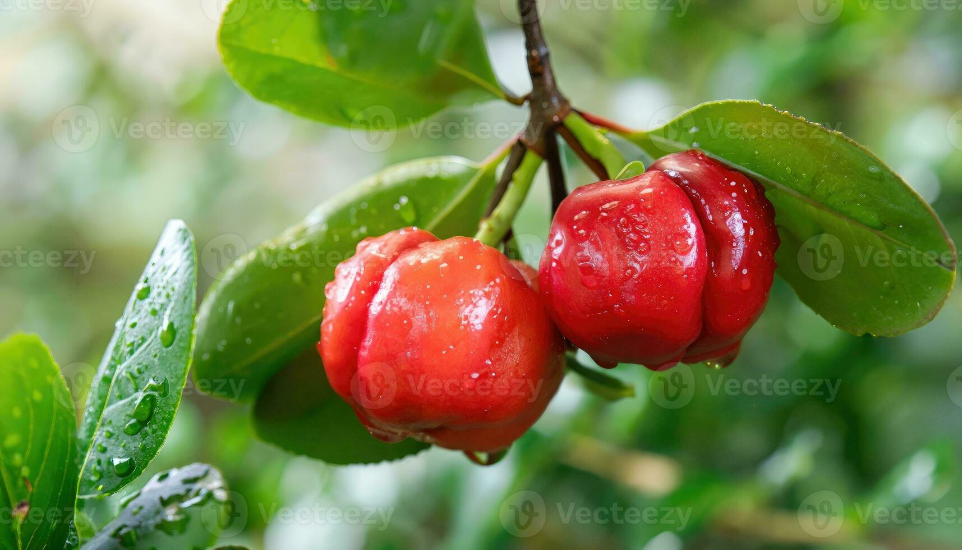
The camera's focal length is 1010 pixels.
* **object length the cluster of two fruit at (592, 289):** 0.04 m
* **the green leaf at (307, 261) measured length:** 0.04 m
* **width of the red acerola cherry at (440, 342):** 0.02 m
